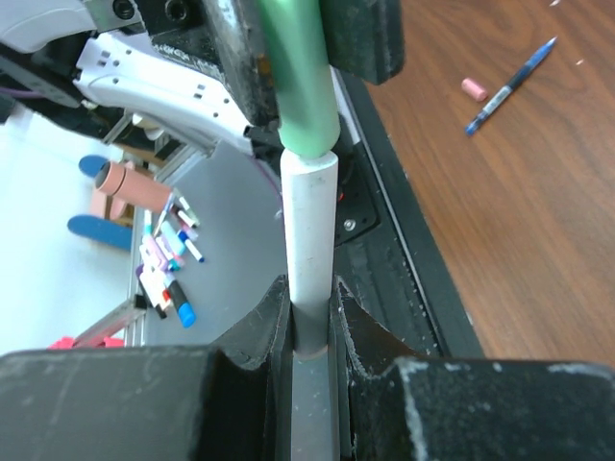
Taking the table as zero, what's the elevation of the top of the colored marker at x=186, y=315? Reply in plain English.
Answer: Measured up from the table, the highest point of the colored marker at x=186, y=315 is at 2.0 centimetres.
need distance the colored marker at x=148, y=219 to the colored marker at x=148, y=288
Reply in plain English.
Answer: Taking depth into account, the colored marker at x=148, y=219 and the colored marker at x=148, y=288 are 18.6 centimetres apart.
